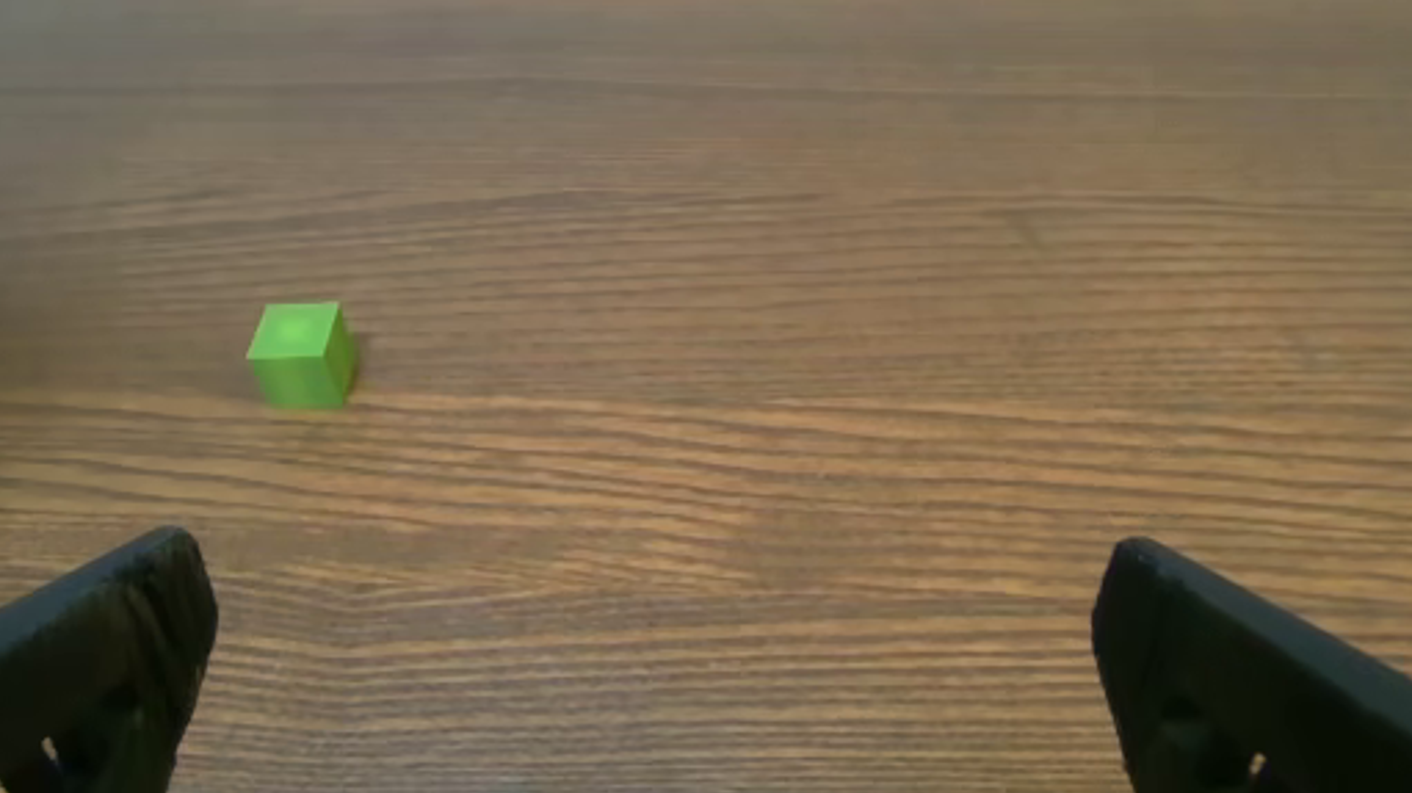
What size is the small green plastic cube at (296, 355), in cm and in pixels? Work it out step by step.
Real size ≈ 3.5 cm
Endpoints: (250, 355), (355, 355)
Size in pixels = 355 - 250 = 105 px
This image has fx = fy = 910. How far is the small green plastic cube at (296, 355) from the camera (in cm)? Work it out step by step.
Distance = focal length * real size / size in pixels = 910 * 3.5 / 105 = 30.3 cm
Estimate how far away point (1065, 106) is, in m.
0.46
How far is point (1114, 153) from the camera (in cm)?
42.7
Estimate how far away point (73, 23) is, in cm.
54.5
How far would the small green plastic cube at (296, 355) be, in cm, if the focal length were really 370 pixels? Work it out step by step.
Distance = focal length * real size / size in pixels = 370 * 3.5 / 105 = 12.3 cm
